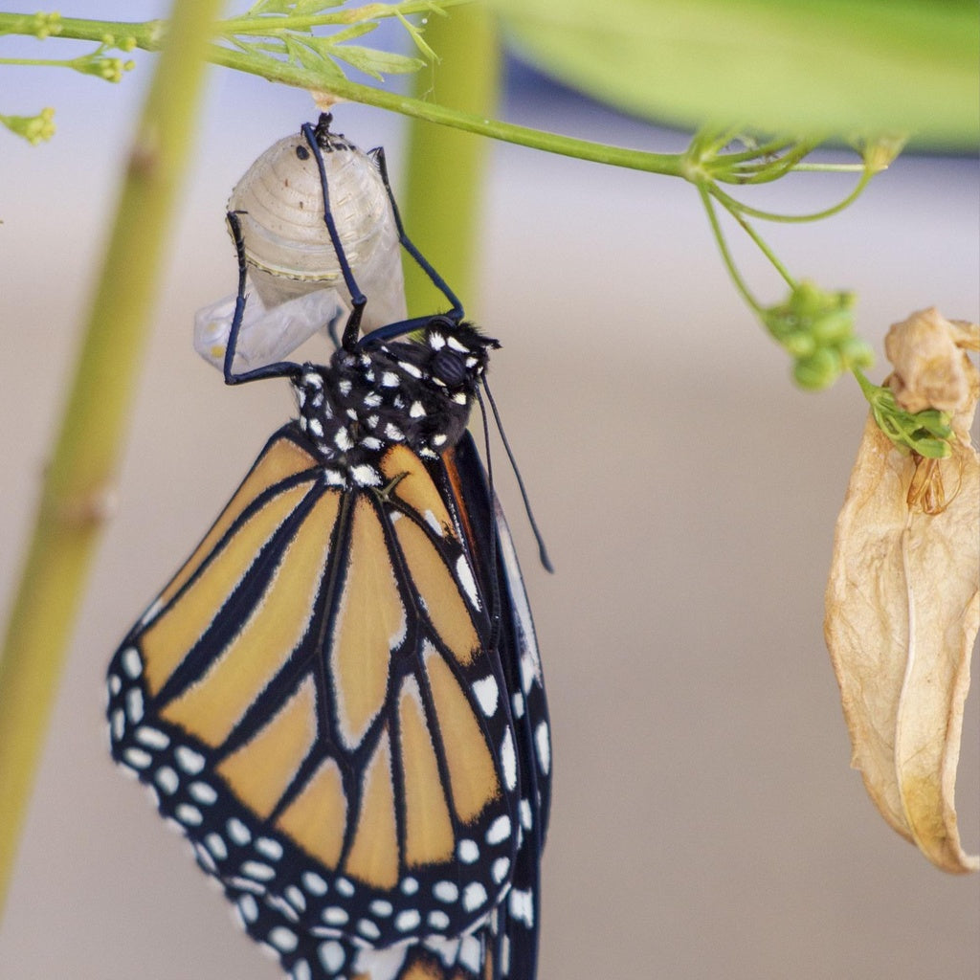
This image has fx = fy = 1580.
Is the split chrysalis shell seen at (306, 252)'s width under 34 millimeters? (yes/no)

yes

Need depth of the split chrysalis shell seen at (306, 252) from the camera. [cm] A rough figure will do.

~11 centimeters

